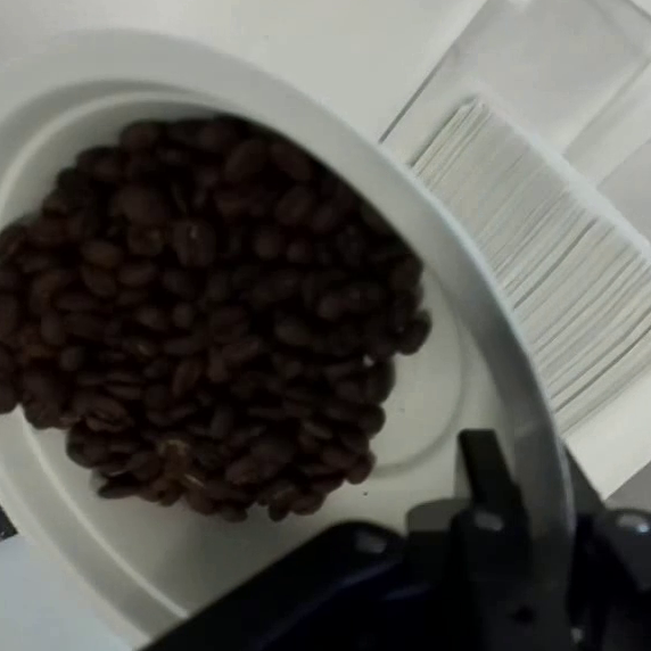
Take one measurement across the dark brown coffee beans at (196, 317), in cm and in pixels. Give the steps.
Real span ≈ 9.0 cm
Endpoints: (44, 198), (373, 456)
Apparent span = sqrt((373 - 44)^2 + (456 - 198)^2) = 418 px
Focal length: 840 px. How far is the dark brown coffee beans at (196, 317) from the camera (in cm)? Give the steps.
Depth = focal length * real span / apparent span = 840 * 9.0 / 418 = 18.1 cm
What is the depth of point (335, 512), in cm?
20.9
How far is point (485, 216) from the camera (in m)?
0.363
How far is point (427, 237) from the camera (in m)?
0.128
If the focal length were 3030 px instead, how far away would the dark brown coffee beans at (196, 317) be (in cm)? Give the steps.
Depth = focal length * real span / apparent span = 3030 * 9.0 / 418 = 65.2 cm
